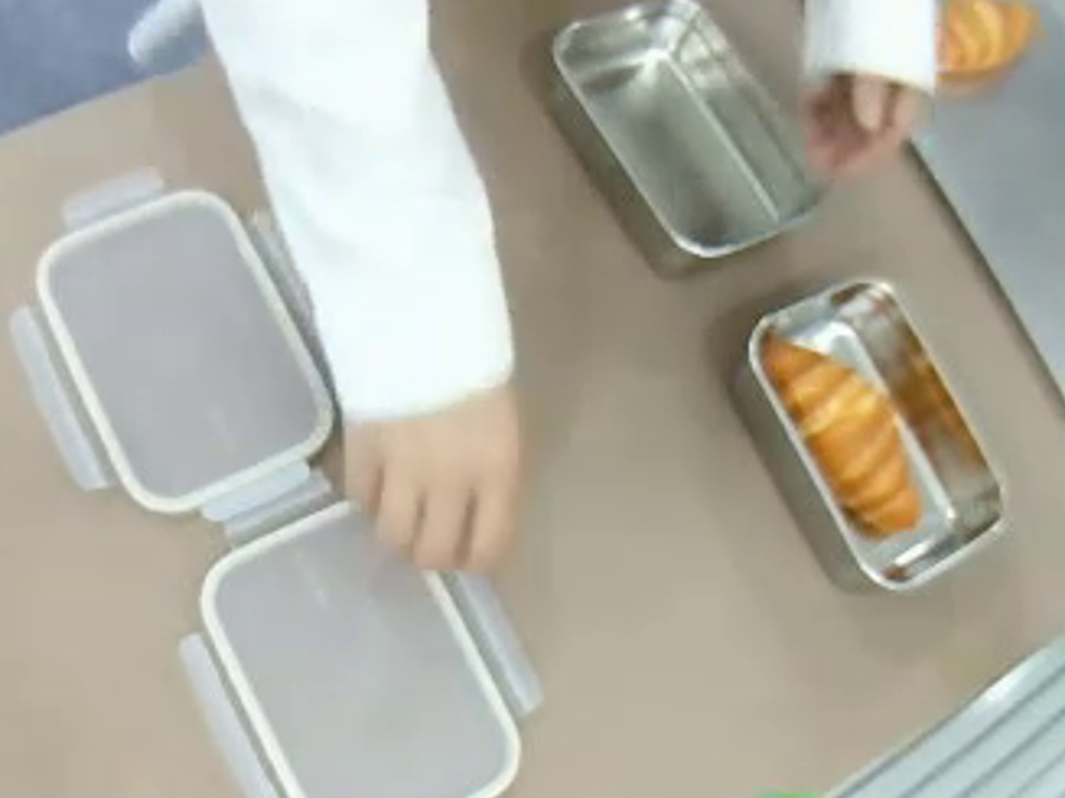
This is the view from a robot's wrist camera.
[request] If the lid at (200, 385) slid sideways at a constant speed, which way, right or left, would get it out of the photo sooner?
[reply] Left.
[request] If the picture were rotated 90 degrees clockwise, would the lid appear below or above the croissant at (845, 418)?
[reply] Above.
